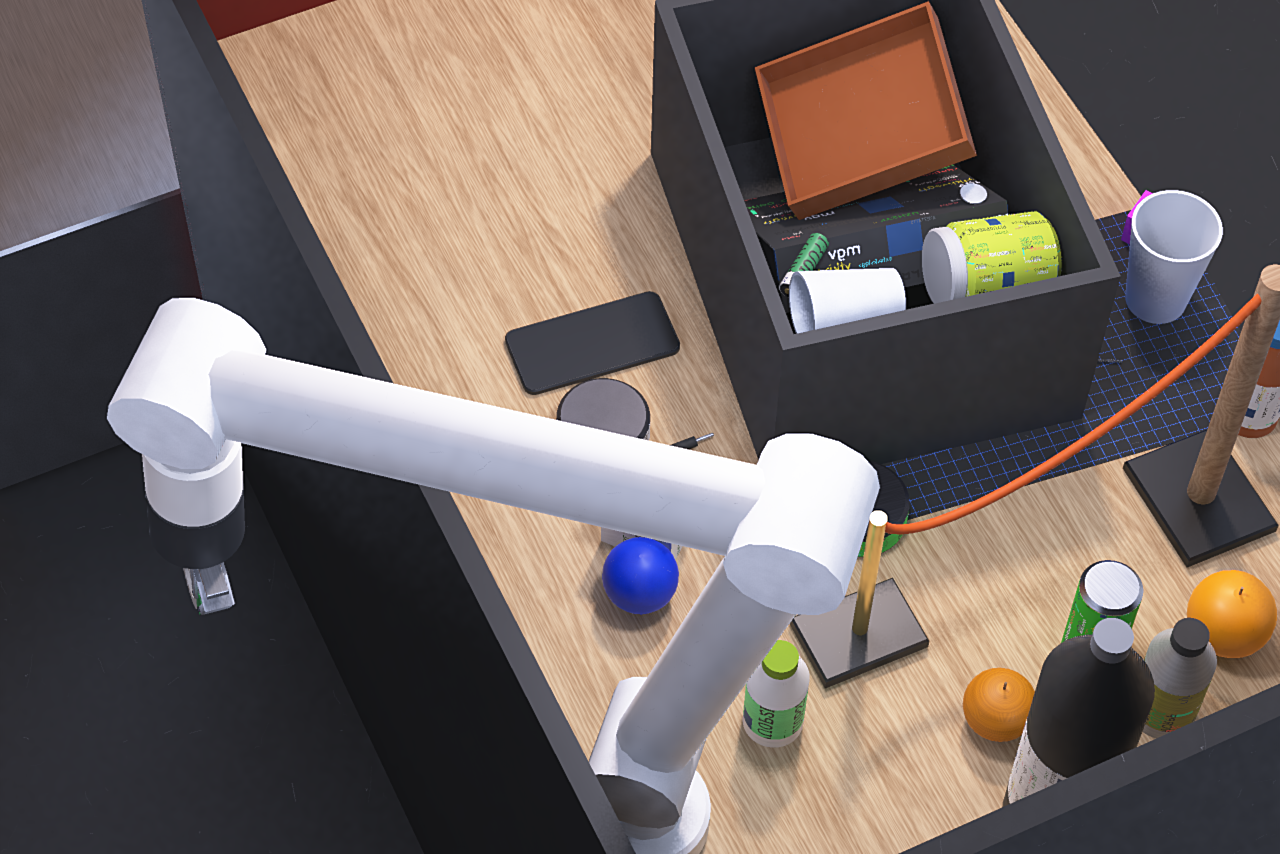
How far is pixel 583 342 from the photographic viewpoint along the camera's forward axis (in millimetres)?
2532

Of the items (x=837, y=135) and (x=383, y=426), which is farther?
(x=837, y=135)

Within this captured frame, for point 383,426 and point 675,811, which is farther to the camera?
point 675,811

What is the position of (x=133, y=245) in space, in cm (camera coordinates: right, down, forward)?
(-56.7, -20.3, 305.7)

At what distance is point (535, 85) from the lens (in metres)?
2.712

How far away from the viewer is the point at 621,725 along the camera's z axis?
6.968 ft

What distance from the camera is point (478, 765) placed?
8.053ft

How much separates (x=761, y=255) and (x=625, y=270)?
288 millimetres

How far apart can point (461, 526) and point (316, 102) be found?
2.198 ft

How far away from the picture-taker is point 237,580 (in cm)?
324.7

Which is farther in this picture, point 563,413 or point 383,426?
point 563,413

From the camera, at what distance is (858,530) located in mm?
1794

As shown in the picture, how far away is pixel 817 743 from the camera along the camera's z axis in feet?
7.607

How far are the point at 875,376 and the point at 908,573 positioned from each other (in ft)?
0.617

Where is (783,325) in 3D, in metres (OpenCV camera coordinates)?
(0.120, -0.085, 2.285)

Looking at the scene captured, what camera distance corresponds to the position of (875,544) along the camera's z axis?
2.231m

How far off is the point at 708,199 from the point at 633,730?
56.1 centimetres
